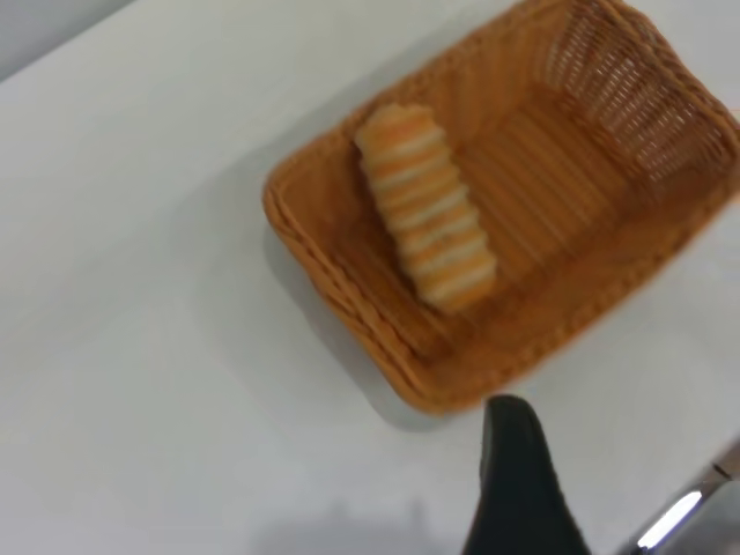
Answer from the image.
the bread at (426, 206) width across: 6.1 cm
the bread at (426, 206) overall length: 14.6 cm
range to the basket at (335, 249): 54.0 cm
